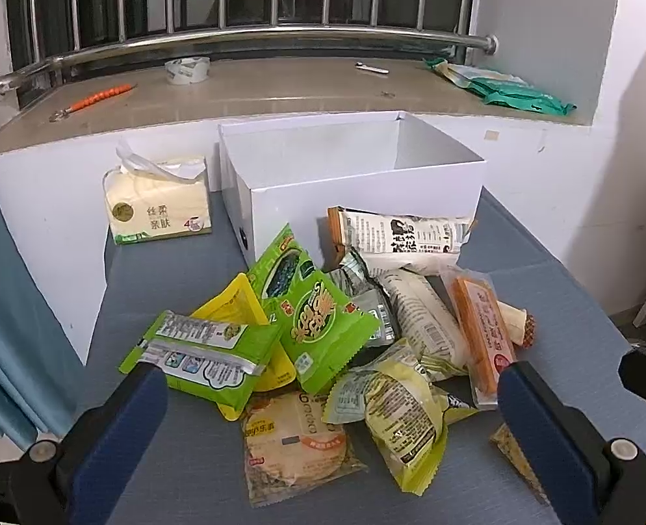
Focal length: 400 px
camera to the spot at x=354, y=151 distance pls
[centimeters] Just the number.
59.2
I'm wondering how far the yellow-green packet near x=403, y=426 is from the tissue pack near x=159, y=208. [centimeters] Just the number.
37.8
Tell me the distance from the viewpoint to the orange bar near x=481, y=338. [centimeters] Just the number.
32.1
Given 70 centimetres, is the grey table near x=526, y=280 nearer the camera than that? Reply YES or NO.
YES
What's the z-distance of the round cracker pack near x=296, y=442 from the camera, in centimeters? Just the number.
26.8
depth check: the tissue pack near x=159, y=208 beyond the spot at x=198, y=140? Reply YES or NO.
NO
